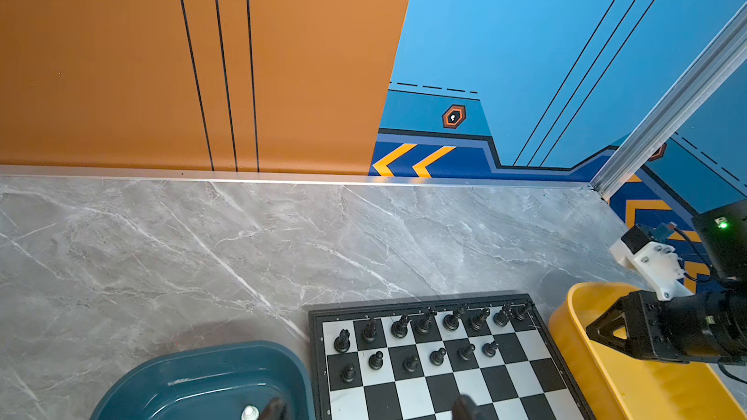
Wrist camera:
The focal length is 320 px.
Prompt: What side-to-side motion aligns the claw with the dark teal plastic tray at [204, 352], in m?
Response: Measured sideways from the fingers, the position of the dark teal plastic tray at [204, 352] is 0.145m to the left.

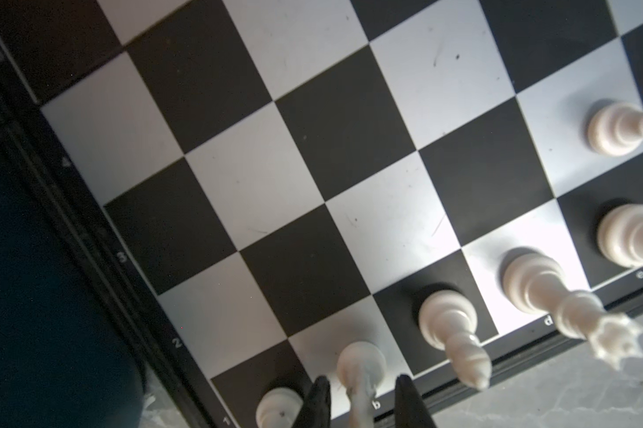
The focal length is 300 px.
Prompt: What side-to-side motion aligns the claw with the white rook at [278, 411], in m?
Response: Measured sideways from the fingers, the position of the white rook at [278, 411] is 0.030m to the left.

